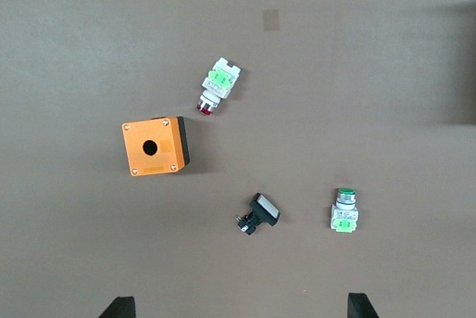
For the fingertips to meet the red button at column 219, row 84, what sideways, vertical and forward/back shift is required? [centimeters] left: 5.8 cm, up: 14.8 cm, forward: 37.0 cm
